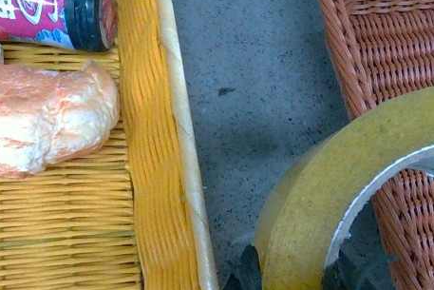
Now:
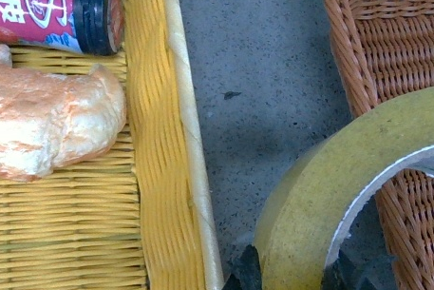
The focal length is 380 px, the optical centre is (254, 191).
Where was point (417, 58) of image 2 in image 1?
[412, 53]
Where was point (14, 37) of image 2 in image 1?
[5, 33]
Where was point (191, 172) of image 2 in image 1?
[184, 168]
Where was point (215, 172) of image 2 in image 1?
[209, 168]
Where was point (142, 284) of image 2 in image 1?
[137, 281]
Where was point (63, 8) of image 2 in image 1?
[53, 3]
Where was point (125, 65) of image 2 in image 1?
[118, 61]
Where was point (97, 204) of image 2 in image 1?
[90, 201]
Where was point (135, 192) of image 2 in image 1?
[129, 189]
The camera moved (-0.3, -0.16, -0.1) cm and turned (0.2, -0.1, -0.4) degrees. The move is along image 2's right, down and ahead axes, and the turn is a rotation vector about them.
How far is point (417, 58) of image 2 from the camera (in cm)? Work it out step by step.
In image 1: (412, 53)
Lens distortion: small
With the camera's turn undone = (412, 53) rotated by (-0.2, 0.1, 0.4) degrees = (414, 56)
Disparity in x = 414 - 417 = -3 px, too small to triangulate
Depth by eye ~ 30.8 cm
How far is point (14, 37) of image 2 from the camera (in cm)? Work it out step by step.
In image 1: (5, 33)
Lens distortion: small
With the camera's turn undone = (5, 33) rotated by (-0.2, 0.1, 0.4) degrees = (7, 33)
Disparity in x = 7 - 14 = -7 px, too small to triangulate
Depth by eye ~ 22.1 cm
